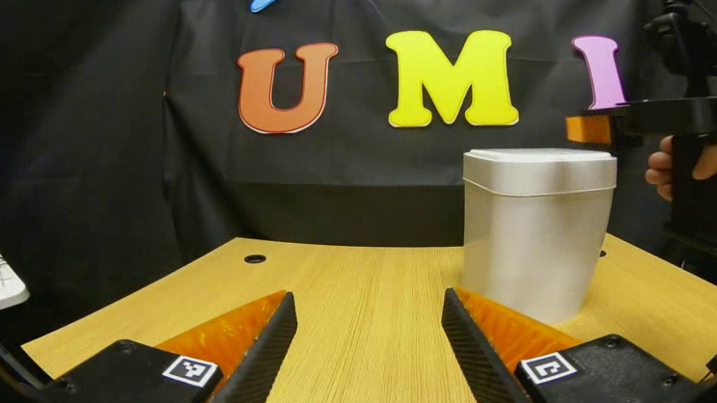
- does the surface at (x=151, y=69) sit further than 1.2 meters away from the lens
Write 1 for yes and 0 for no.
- 0
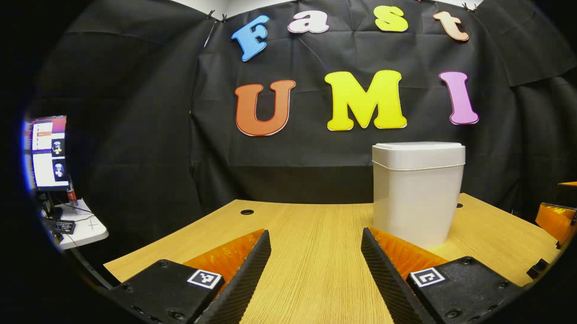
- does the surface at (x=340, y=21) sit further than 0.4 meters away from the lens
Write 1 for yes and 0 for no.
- 1
